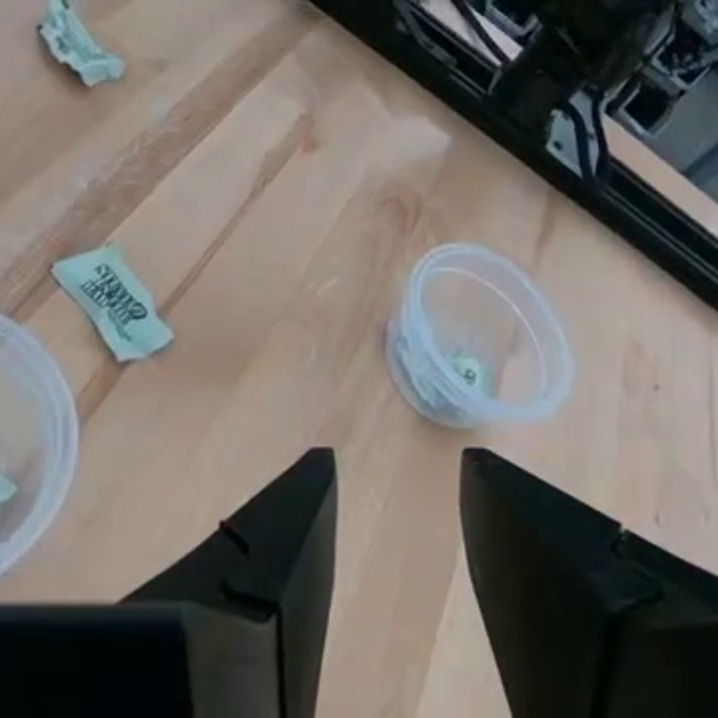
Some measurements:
If you cut the photo in half but wanted to keep the small light-green packet located at <96, 278>, which half would you throw away, right or left?
Right

To slide the small light-green packet located at <96, 278> to the nearest side edge of the photo, which way should it move, left or right?
Left

